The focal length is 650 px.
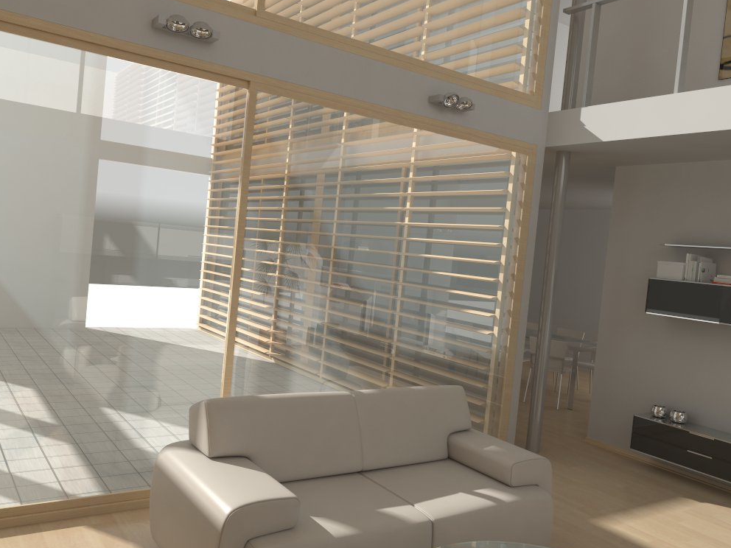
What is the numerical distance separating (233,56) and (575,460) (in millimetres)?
4348

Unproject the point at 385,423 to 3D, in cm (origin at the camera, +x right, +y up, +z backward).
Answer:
(12, -87, -379)

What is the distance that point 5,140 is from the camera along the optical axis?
11.0 ft

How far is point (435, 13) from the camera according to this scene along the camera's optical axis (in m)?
4.86

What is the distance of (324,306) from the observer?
4524 mm

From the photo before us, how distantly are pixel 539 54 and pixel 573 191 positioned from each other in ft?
11.4

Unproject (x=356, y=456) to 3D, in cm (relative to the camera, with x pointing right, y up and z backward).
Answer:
(-5, -101, -362)

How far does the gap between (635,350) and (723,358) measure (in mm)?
791

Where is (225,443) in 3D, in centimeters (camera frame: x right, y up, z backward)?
(-69, -84, -322)

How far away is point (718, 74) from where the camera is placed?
5.58 m

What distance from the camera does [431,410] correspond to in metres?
4.01

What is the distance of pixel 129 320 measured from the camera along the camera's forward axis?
150 inches

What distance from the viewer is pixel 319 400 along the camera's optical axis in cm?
361

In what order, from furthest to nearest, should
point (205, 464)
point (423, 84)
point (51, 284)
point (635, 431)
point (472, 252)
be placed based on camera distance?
point (635, 431) > point (472, 252) > point (423, 84) > point (51, 284) > point (205, 464)

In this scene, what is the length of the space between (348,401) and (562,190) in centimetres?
311

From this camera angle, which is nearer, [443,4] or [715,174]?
[443,4]

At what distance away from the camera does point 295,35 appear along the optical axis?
4.22 meters

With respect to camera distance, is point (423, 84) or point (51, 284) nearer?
point (51, 284)

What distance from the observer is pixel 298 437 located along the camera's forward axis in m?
3.45

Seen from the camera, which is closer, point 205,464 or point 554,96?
point 205,464

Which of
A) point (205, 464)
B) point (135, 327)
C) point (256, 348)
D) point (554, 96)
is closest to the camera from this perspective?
point (205, 464)

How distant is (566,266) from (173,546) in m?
9.49

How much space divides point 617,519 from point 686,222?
2.70 metres
